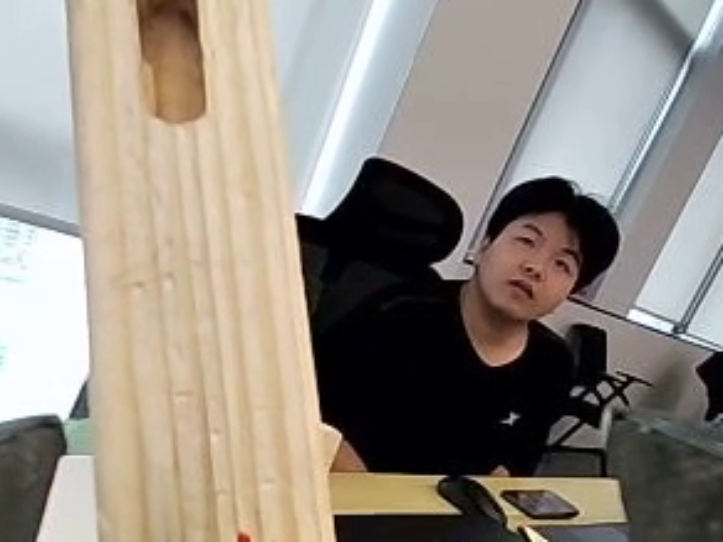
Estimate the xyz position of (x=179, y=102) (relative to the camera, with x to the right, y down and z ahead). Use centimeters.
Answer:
(-3.2, -2.9, 13.6)

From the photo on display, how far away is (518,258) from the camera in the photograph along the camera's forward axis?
122.8 cm

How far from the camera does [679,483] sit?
0.267 feet

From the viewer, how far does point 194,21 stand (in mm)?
143

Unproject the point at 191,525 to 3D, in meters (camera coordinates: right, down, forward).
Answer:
(-0.025, 0.037, 0.104)

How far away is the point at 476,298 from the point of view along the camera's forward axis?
128.6 centimetres

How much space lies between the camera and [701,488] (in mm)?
77

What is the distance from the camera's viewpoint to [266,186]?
0.416ft

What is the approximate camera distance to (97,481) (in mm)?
105

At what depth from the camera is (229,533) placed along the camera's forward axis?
10.4 cm

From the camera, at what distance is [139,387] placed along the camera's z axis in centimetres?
11.0
